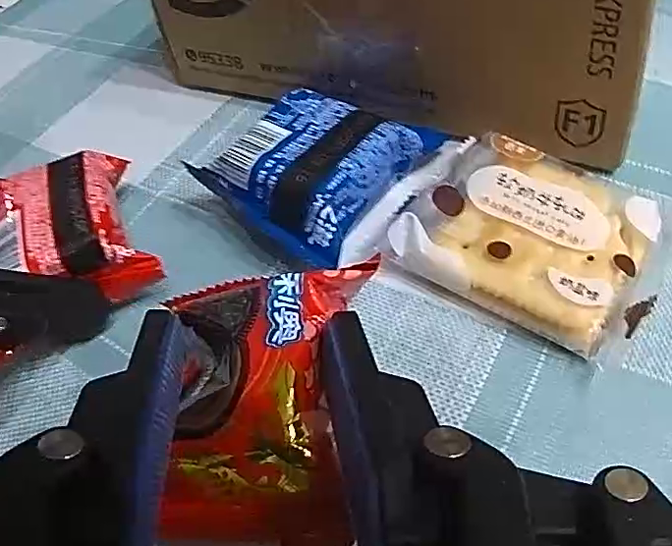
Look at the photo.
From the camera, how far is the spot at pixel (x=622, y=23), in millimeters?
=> about 168 mm
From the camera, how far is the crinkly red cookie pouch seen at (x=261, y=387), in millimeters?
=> about 107 mm
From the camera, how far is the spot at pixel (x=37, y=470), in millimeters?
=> about 67 mm
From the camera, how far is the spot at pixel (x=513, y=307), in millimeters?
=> about 176 mm
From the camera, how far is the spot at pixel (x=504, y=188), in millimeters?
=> about 196 mm
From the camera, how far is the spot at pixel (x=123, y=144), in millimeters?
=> about 267 mm
